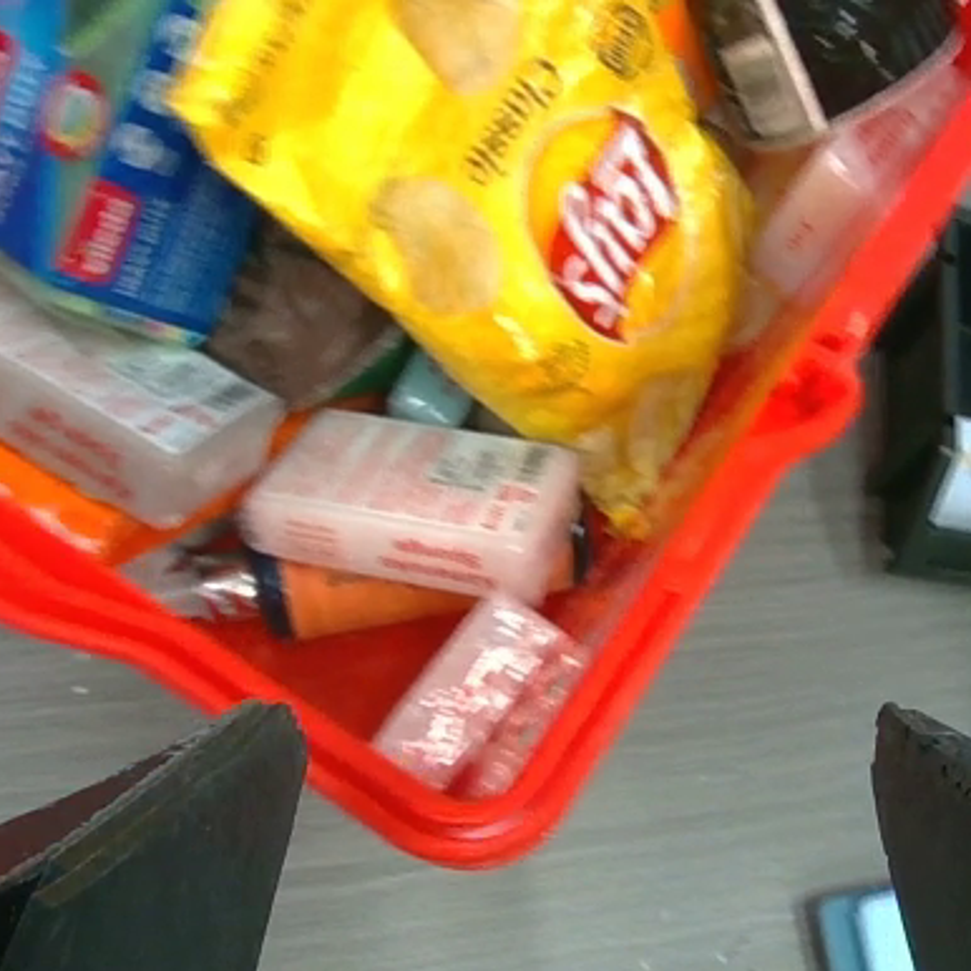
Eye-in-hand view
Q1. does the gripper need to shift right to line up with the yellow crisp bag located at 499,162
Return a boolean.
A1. false

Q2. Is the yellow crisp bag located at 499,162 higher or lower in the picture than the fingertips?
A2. In the picture, the yellow crisp bag located at 499,162 appears higher than the fingertips.

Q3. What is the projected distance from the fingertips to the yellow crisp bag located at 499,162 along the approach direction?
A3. It's 25.6 centimetres.

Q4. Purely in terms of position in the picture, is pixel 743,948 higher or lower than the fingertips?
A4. Pixel 743,948 is lower in the picture.

